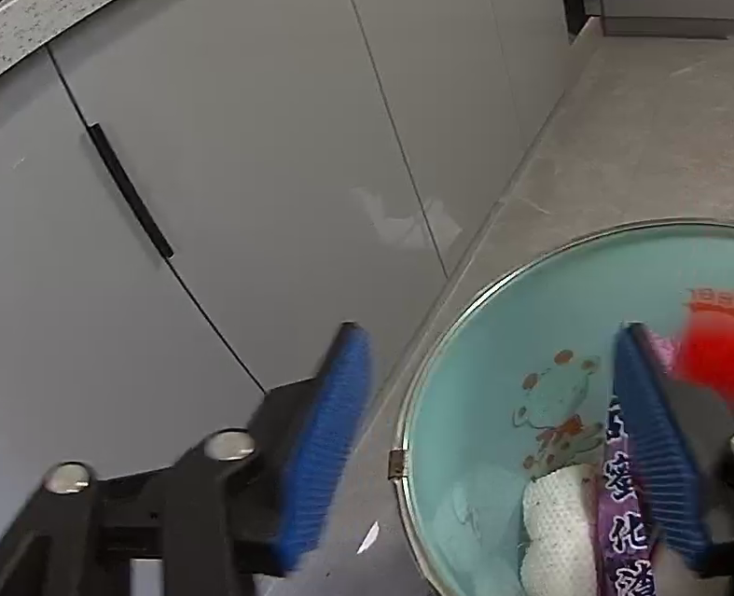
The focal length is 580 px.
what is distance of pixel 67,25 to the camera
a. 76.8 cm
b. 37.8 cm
b
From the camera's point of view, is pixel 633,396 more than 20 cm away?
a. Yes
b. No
b
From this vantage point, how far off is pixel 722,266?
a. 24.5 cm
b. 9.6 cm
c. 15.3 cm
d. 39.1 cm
a
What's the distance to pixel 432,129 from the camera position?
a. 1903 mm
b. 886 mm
b
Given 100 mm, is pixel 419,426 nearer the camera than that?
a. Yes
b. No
b
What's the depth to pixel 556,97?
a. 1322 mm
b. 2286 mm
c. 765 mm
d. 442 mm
a
